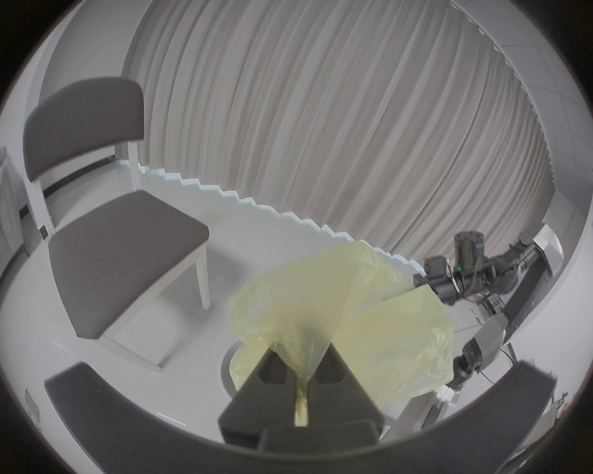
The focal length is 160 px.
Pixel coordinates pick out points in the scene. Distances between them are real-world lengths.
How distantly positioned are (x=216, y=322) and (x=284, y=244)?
698 millimetres

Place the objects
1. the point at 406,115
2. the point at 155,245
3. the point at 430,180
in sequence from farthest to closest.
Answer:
the point at 430,180
the point at 406,115
the point at 155,245

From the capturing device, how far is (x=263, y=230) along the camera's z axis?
3.933 ft

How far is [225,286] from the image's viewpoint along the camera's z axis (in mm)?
743

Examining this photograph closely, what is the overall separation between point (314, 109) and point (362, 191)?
2.476ft

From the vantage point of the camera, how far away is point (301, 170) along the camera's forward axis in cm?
124.0

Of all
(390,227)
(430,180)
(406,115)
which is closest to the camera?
(406,115)

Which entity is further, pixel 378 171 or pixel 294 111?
pixel 378 171

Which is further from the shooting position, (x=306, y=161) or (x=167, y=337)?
(x=306, y=161)

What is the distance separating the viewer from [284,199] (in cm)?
137.2

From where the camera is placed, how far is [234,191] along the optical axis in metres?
1.425

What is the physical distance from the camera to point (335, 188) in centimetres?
128.7

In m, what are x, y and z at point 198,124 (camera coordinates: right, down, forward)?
(-0.840, -0.969, 1.043)

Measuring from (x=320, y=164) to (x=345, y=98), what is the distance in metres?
0.549

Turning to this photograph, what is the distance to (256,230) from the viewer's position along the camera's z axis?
117.4 cm

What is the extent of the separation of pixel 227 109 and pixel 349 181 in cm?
116.5

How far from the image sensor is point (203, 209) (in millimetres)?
1131

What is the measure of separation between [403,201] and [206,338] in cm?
170.1

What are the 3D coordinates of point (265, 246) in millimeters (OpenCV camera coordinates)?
(-211, 57, 1071)

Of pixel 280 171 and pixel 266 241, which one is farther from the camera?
pixel 280 171

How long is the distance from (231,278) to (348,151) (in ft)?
3.928

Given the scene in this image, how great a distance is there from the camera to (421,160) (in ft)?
3.477

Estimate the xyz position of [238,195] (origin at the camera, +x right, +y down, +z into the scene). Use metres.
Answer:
(-0.546, -0.399, 1.421)
